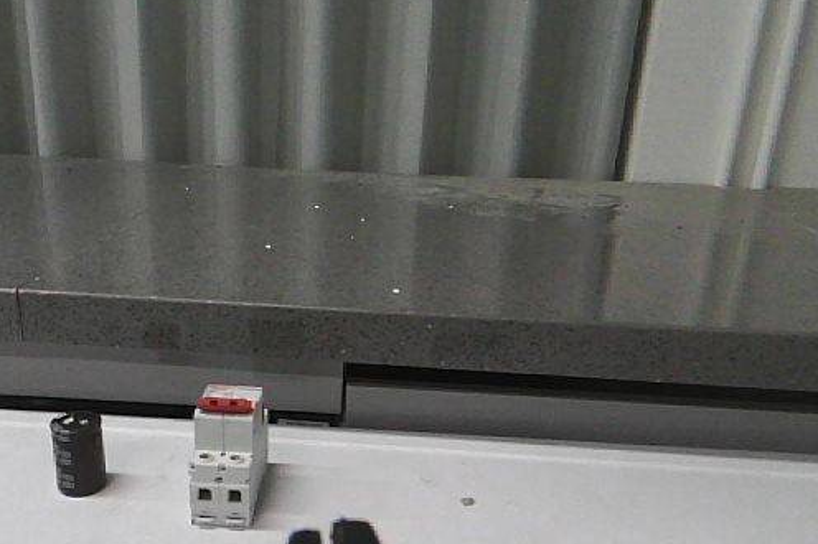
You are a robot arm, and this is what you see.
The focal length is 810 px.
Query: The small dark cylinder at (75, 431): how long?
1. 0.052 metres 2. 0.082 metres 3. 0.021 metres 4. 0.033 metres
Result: 1. 0.052 metres
